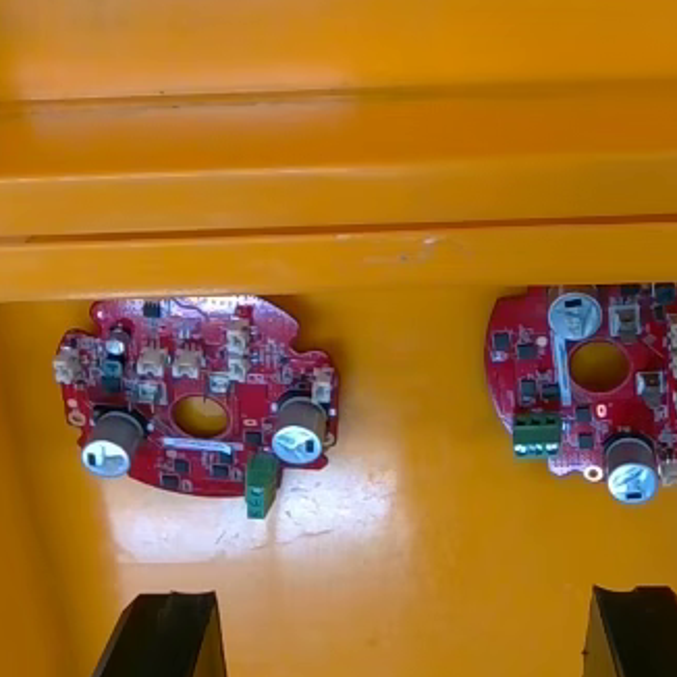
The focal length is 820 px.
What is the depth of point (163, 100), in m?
0.24
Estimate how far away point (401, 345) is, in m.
0.27
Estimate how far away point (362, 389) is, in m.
0.28
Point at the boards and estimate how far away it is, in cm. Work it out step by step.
Position in the image: (196, 397)
Endpoints: (63, 395), (337, 395)
Size in the image = 337 - 63 = 274 px
Physical size ~ 9.3 cm
Distance from the camera = focal length * physical size / size in the image = 820 * 9.3 / 274 = 27.8 cm
